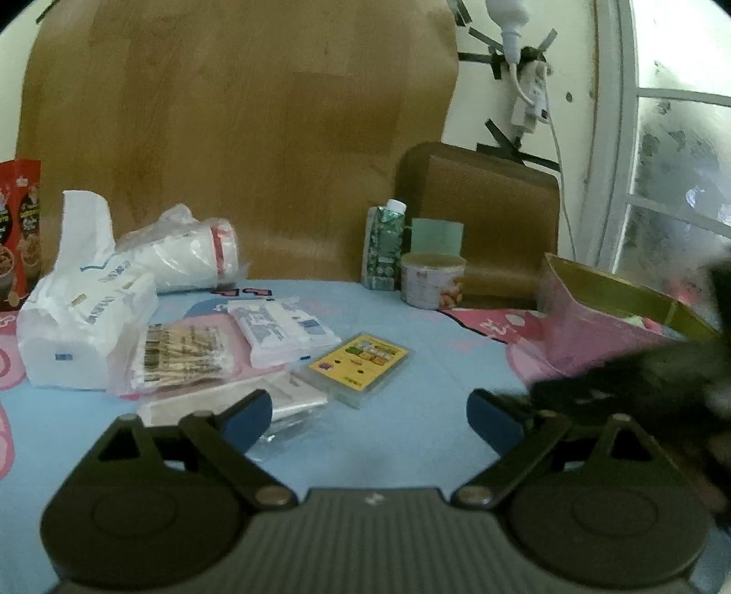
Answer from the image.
(1) What's the camera's distance to the round tub located at x=432, y=279? Roughly is fine.
Solution: 41 cm
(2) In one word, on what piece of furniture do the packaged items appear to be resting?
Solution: Table
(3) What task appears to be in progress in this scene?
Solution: A gripper appears to be positioned to handle the assorted packaged items in front of it.
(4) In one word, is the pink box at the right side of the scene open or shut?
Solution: Open
(5) Guess how far pixel x=148, y=310 is from the lens. Roughly is fine.
Solution: 28 cm
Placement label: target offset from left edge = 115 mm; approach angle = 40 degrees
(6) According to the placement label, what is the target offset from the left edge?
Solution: 115 mm
(7) What's the spatial distance between the mint cup located at x=437, y=238 and pixel x=148, y=310? Roughly is fine.
Solution: 40 cm
